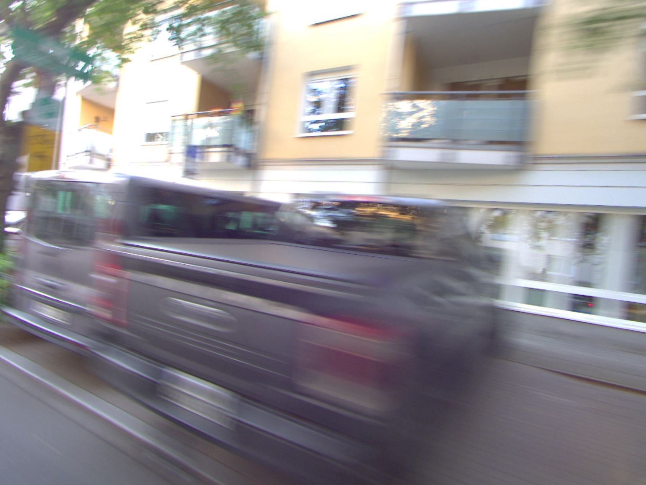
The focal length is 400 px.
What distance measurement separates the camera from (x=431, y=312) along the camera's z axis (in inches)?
95.6

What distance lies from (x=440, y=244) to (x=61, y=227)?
3.49 m

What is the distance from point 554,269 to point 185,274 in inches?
299

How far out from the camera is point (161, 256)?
218cm

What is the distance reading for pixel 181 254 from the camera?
2260 millimetres

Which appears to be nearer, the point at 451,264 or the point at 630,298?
the point at 451,264

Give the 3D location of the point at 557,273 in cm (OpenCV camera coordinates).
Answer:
(438, 56, 766)

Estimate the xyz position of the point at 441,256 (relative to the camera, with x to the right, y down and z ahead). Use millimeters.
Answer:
(961, 107, 3281)

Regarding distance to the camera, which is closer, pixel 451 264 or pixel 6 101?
pixel 451 264

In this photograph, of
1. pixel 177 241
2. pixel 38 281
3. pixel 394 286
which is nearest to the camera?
pixel 394 286

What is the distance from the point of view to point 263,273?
183cm

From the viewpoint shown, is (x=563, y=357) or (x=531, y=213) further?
(x=531, y=213)

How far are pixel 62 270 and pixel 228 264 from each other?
8.07ft

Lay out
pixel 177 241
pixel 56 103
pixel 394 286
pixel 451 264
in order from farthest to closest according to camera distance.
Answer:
pixel 56 103
pixel 451 264
pixel 177 241
pixel 394 286

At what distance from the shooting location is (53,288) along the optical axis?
3.69 meters

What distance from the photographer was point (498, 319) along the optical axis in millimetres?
5379

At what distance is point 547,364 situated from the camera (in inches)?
221

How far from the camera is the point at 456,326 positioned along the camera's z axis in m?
3.27

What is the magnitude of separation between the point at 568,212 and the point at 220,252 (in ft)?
24.0

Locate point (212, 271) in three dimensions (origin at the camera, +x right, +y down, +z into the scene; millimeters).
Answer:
(-560, 142, 1990)

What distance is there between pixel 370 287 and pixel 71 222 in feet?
10.5

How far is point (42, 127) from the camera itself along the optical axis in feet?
16.8

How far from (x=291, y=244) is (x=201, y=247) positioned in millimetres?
1379
